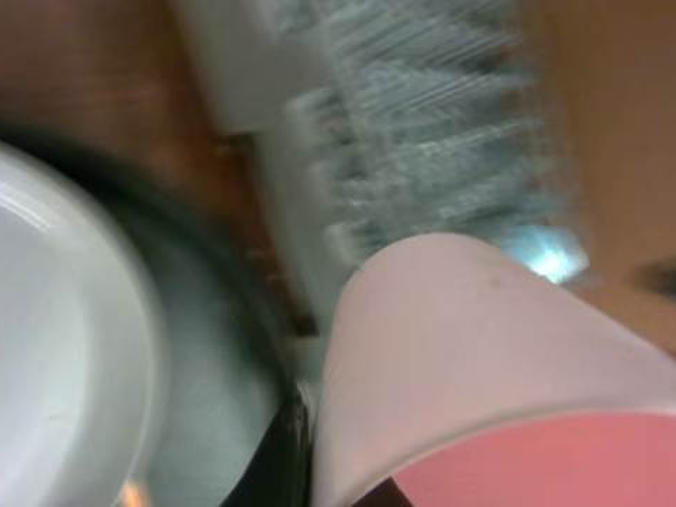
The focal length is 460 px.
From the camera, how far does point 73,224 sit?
0.644 ft

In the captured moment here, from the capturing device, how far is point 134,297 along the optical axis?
0.670 ft

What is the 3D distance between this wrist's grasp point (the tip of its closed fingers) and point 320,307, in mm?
221

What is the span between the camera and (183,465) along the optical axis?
240 mm

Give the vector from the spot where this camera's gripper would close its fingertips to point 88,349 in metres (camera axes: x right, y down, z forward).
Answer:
(-0.110, 0.010, 0.108)

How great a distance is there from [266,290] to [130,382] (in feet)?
0.378

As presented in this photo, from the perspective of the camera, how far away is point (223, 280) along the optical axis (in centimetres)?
27.6

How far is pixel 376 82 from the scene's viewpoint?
36.4 cm

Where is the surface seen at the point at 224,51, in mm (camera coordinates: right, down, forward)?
(-71, -127, 284)

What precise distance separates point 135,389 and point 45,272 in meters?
0.065

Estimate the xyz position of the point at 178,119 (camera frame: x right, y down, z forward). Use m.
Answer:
(-0.098, -0.082, 0.276)

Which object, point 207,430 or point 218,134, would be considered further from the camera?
point 218,134

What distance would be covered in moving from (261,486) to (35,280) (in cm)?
18.4

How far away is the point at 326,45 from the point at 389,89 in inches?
5.25

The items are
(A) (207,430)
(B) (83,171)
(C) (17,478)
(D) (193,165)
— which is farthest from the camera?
(D) (193,165)

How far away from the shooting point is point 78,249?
198 millimetres

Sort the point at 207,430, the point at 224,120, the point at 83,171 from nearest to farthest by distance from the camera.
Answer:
the point at 83,171
the point at 207,430
the point at 224,120

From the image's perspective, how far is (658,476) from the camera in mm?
82

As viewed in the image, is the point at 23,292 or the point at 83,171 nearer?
the point at 23,292

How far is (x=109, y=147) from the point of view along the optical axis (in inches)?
9.46

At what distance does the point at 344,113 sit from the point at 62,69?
15.0 cm

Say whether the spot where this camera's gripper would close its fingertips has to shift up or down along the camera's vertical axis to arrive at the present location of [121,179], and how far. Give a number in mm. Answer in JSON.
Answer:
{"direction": "up", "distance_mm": 71}

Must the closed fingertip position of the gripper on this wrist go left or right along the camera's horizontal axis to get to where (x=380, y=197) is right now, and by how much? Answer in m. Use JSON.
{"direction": "right", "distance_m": 0.030}

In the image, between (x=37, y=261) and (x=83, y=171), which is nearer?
(x=37, y=261)

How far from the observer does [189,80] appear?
0.287 meters

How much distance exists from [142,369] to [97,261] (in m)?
0.053

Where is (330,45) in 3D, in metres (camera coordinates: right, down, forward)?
(-0.004, -0.113, 0.248)
